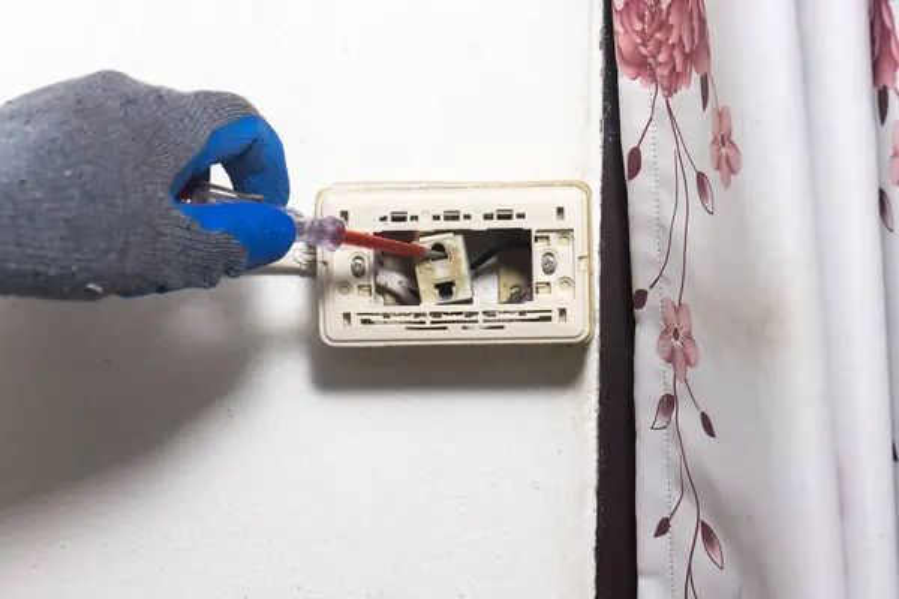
Question: What depth would a depth sensor at the camera report for the white socket faceplate, in centimetres?
Answer: 54.7 centimeters

Question: How far does the camera sit from the screwdriver, in centimetres?
Answer: 53.6 centimeters

Question: How far is the screwdriver located at (313, 228) from the white socket faceplate located at (460, 214), in centimetres?
Answer: 6.4 centimeters

Question: Camera-to-spot at pixel (244, 367) range, in centimetres?
Answer: 57.4 centimeters

Question: What depth would a depth sensor at the camera report for the spot at pixel (504, 12), in centimetres?
Answer: 55.9 centimeters

Question: Tell me how far it is between the spot at pixel (244, 367) and the spot at pixel (680, 475). I need it in centimetres.
Answer: 20.2 centimeters

